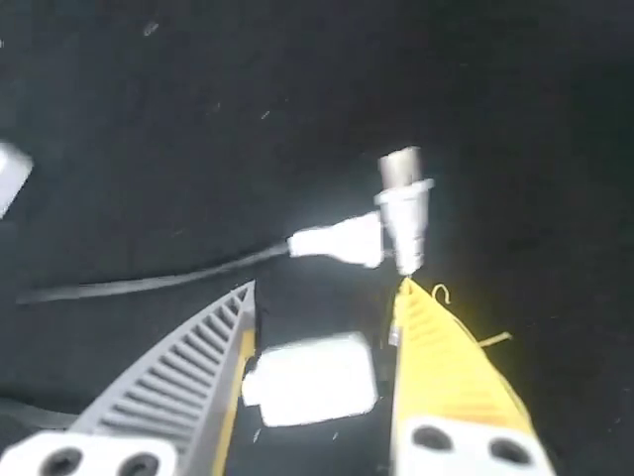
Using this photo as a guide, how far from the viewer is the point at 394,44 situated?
212 mm

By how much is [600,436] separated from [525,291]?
0.261ft

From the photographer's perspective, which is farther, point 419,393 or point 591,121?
point 591,121

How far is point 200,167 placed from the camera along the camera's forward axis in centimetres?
21.0

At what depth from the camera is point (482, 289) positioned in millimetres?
213

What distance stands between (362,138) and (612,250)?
13.0 centimetres

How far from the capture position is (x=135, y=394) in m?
0.086

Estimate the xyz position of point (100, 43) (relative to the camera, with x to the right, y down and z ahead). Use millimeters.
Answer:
(-95, -87, 209)

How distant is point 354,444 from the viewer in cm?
21.3

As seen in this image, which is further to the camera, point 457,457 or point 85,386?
point 85,386

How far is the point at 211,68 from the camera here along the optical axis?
0.210 metres

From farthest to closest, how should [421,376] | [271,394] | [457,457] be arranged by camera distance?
[271,394] > [421,376] > [457,457]

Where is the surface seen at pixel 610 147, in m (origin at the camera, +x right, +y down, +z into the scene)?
(0.145, -0.040, 0.214)

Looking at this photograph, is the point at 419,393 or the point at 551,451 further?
the point at 551,451

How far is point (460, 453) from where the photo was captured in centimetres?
6.9

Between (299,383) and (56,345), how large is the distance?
0.114m

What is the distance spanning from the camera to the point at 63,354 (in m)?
0.209

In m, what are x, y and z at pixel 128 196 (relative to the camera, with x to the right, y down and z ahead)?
(-0.082, -0.016, 0.209)

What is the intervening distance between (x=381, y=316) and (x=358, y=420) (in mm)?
50

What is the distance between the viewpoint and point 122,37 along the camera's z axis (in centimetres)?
20.9

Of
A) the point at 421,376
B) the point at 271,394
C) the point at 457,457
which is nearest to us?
the point at 457,457

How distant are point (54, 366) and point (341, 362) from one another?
13.2cm

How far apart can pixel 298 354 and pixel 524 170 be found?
13.6cm
